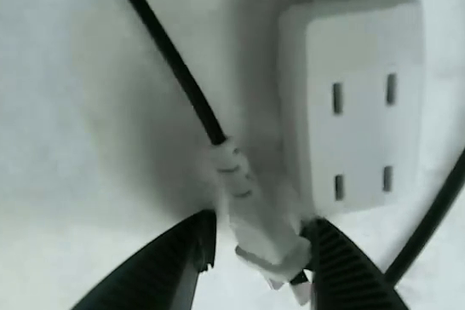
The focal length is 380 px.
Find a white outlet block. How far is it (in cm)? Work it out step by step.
Position in the image: (350, 62)
Opposite edges: (282, 106), (421, 99)
Size in pixels = √((421 - 282)² + (106 - 99)²) = 139 px
Actual size ≈ 3.7 cm
Distance from the camera = focal length × actual size / size in pixels = 380 × 3.7 / 139 = 10.1 cm
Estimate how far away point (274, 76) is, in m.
0.107
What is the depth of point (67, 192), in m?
0.116
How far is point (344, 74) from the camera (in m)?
0.097
